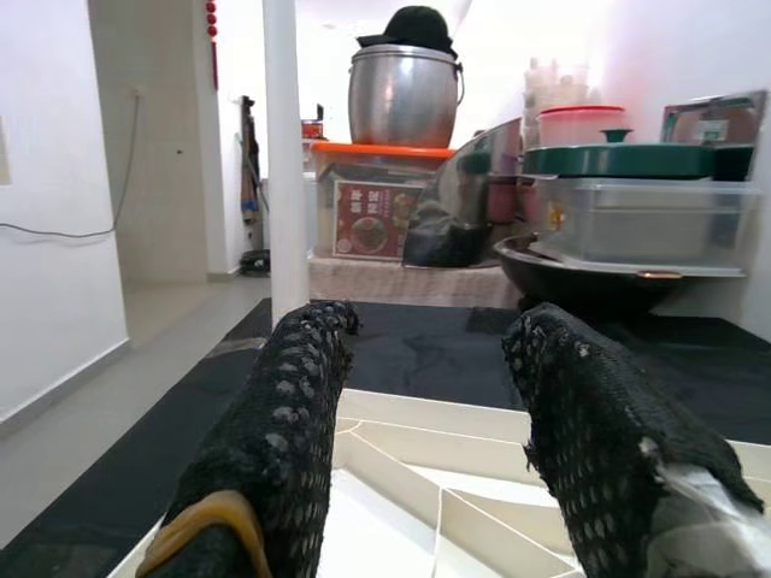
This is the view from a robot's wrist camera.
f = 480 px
1. I'd like to know the width of the metal pot @ (402,89).
Best guess: 26.3 cm.
2. How far is the metal pot @ (402,89) from where the picture was taken?
Roughly 112.2 cm.
